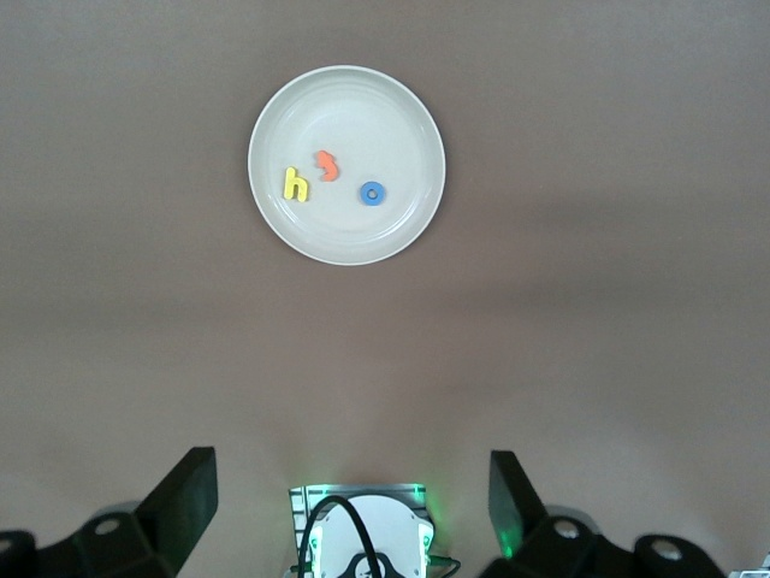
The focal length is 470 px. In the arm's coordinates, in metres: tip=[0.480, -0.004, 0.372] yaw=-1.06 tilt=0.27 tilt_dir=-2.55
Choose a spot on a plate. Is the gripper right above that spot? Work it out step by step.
Plate: pixel (349, 165)
Spot straight below the gripper: (366, 219)
Gap right in the image ≈ -0.016 m
Gap up in the image ≈ 0.057 m
Image right, in the arm's axes = (cos(yaw), sin(yaw)) = (cos(-1.06), sin(-1.06)) = (0.489, -0.872)
Image up, in the arm's axes = (-sin(yaw), cos(yaw)) = (0.872, 0.489)
Move = gap right × image right + gap up × image up = -0.016 × (0.489, -0.872) + 0.057 × (0.872, 0.489) = (0.042, 0.042) m
Target = tip + move = (0.480, -0.004) + (0.042, 0.042) = (0.522, 0.038) m
Distance to move = √(0.042² + 0.042²) = 0.059 m
Lined up (within 0.02 m)? 0.059 ≥ 0.02, so no
